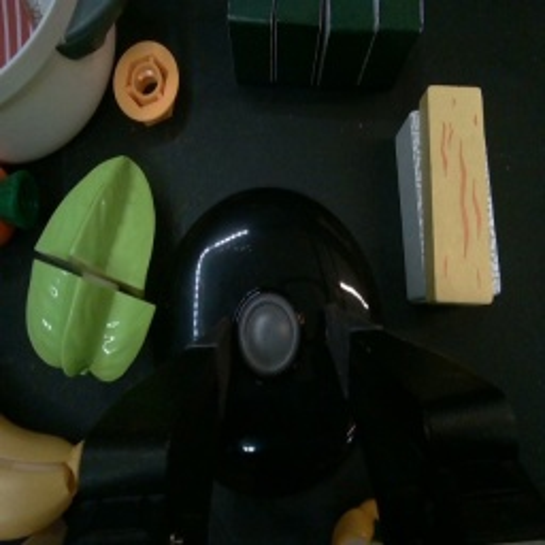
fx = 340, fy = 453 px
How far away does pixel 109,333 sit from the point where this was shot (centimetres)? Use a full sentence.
The camera sees pixel 109,333 at a depth of 14.1 centimetres.

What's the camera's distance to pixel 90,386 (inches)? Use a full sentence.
Seen from the camera, pixel 90,386 lies at a depth of 6.7 inches.

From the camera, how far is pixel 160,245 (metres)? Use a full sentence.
The distance from the camera to pixel 160,245 is 0.174 metres.

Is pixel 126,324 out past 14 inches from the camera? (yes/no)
no

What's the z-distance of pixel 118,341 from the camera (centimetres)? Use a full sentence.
From the lens, pixel 118,341 is about 14.1 centimetres away.

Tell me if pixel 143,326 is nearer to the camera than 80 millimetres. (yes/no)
no

